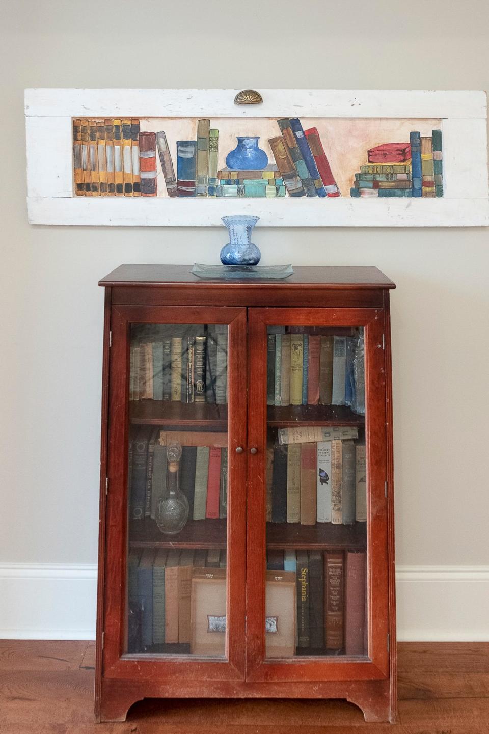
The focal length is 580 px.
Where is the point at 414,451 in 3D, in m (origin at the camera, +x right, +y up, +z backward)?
(0.61, -0.30, -2.08)

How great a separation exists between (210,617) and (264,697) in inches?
11.2

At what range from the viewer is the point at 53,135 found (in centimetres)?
199

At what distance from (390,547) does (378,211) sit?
1.11m

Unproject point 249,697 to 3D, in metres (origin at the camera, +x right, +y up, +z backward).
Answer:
(0.01, -0.97, -1.70)

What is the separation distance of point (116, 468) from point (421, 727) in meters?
1.13

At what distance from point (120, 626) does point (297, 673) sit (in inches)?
20.6

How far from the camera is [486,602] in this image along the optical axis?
2.06m

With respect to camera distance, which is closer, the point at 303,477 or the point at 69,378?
the point at 303,477

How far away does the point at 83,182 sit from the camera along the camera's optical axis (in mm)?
2006

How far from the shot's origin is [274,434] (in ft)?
5.55

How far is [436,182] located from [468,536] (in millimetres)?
1252

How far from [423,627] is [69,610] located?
1262 mm

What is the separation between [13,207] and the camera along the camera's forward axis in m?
2.04

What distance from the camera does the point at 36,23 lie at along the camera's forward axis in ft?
6.52

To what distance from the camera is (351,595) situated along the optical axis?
1705 millimetres

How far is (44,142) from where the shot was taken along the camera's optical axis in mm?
1987

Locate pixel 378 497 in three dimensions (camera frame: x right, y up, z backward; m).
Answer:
(0.38, -0.37, -1.67)

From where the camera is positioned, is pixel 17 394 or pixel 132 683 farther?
pixel 17 394

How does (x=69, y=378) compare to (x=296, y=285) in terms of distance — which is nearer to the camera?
(x=296, y=285)

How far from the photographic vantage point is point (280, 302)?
1655 mm
